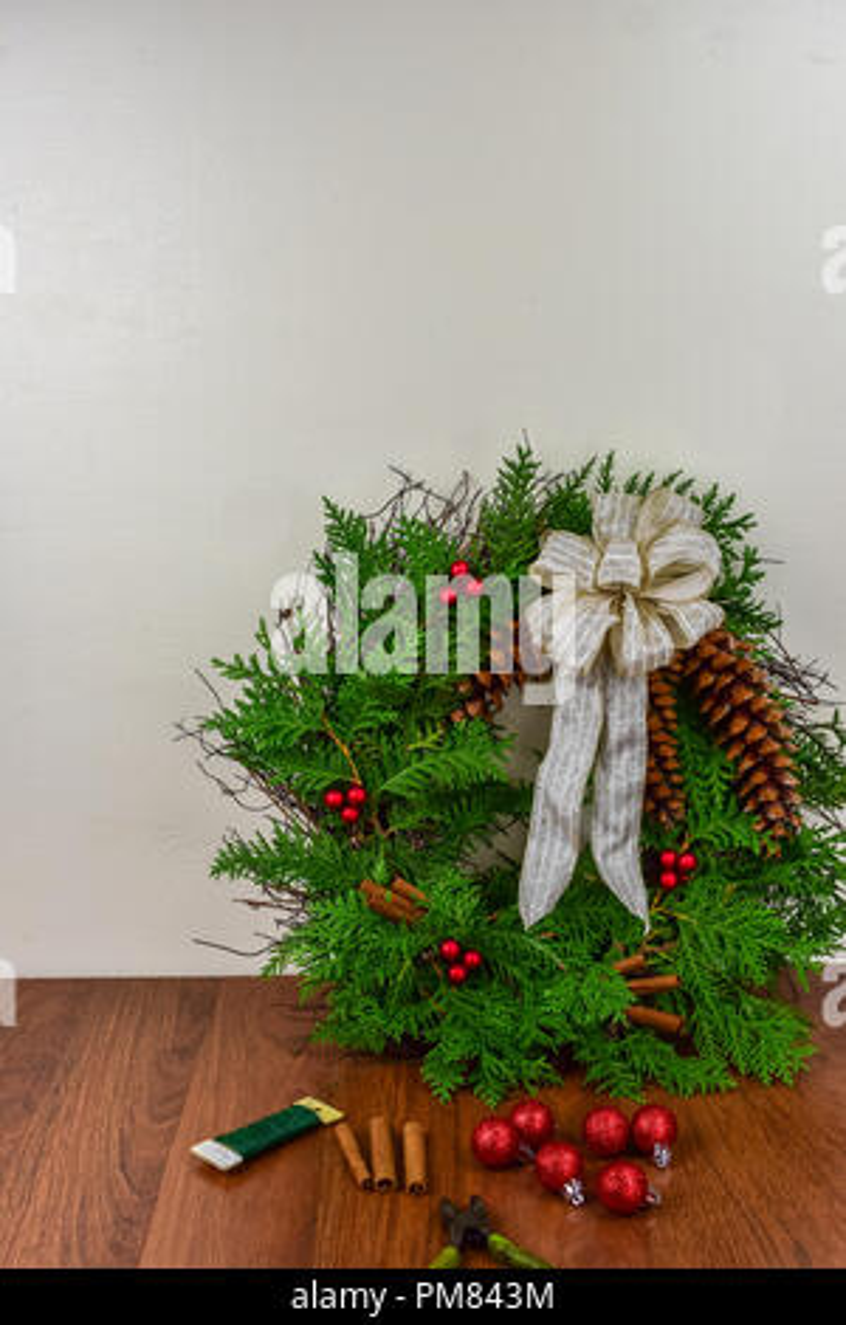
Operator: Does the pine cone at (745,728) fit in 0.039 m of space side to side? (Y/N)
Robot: N
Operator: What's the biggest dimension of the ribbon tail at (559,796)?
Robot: 0.18 m
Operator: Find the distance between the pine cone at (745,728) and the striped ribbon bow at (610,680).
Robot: 0.10 m
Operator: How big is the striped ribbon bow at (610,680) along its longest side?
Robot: 0.29 m
